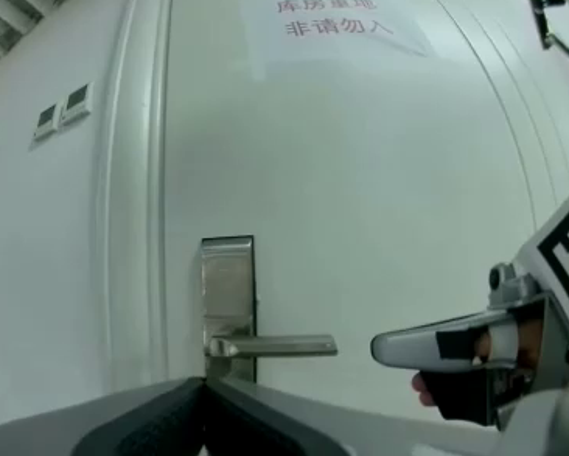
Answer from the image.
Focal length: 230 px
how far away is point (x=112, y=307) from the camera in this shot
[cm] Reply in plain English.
Approximately 26.1 cm.
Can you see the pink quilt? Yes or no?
No
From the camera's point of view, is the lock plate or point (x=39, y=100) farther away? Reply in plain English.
Point (x=39, y=100) is farther.
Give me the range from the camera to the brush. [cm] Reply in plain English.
This image doesn't seem to have a brush in it.
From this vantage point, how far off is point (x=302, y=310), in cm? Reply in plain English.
It's roughly 28.2 cm from the lens.
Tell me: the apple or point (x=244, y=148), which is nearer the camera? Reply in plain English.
I can't answer that: there isn't an apple in the photo.
